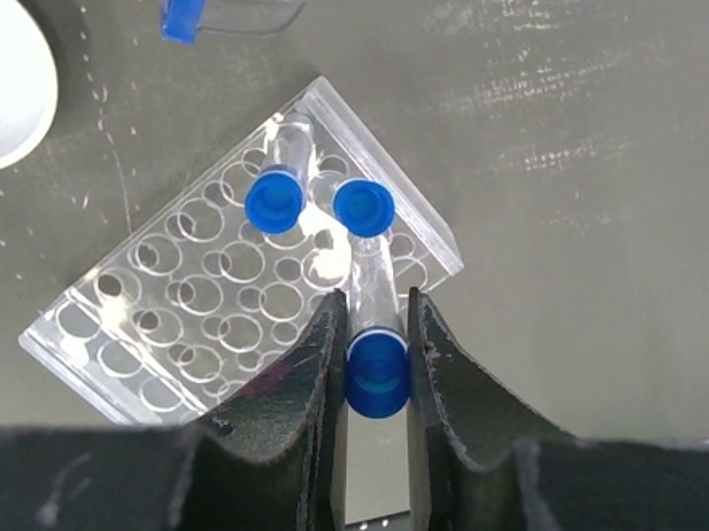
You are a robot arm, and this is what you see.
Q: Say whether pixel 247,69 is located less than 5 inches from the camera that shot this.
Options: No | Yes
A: No
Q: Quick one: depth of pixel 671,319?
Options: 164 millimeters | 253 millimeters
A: 253 millimeters
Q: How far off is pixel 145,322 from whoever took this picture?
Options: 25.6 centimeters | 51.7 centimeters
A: 25.6 centimeters
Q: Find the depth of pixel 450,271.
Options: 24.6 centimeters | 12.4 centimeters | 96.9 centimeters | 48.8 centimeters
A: 24.6 centimeters
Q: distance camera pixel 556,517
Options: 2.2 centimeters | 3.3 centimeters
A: 3.3 centimeters
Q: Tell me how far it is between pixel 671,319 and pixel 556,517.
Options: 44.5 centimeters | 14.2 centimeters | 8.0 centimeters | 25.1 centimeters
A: 25.1 centimeters
